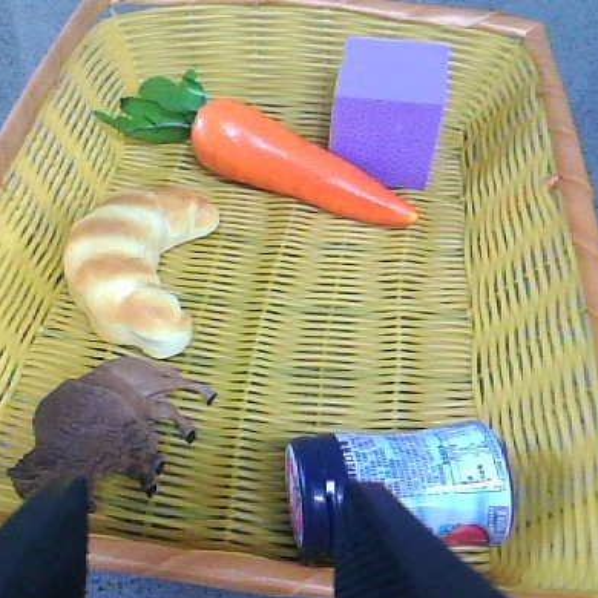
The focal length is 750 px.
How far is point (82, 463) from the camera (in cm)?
30.7
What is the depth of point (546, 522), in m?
0.29
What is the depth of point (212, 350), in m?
0.38
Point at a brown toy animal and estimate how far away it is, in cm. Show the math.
Pixel: (94, 422)
Edge pixels: (38, 405), (162, 462)
Span in pixels = √((162 - 38)² + (462 - 405)²) = 136 px
True span ≈ 5.9 cm
Depth = focal length × true span / span in pixels = 750 × 5.9 / 136 = 32.5 cm
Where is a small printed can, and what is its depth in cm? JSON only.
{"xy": [450, 474], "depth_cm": 28.2}
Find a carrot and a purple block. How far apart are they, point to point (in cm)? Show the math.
Carrot: pixel (241, 144), depth ≈ 43.6 cm
Purple block: pixel (391, 88), depth ≈ 41.6 cm
Difference across the image ≈ 8.5 cm
Depth difference = 43.6 - 41.6 = 2.0 cm
Straight-line distance = √(difference across the image² + depth difference²) = √(8.5² + 2.0²) = 8.7 cm
